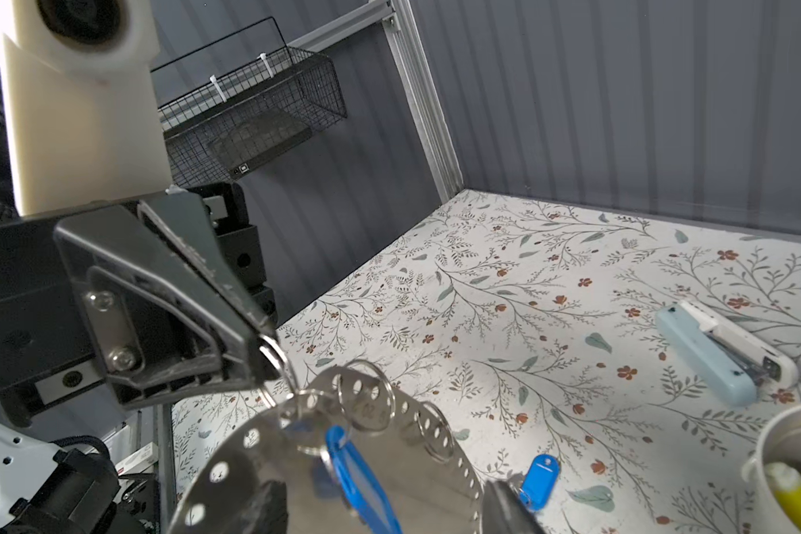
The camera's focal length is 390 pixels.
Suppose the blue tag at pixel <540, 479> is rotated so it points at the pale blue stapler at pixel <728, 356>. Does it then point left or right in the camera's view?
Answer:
Right
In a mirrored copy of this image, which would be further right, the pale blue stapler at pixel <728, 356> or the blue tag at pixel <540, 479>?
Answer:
The blue tag
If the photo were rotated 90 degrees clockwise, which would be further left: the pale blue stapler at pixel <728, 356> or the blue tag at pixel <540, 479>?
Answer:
The blue tag
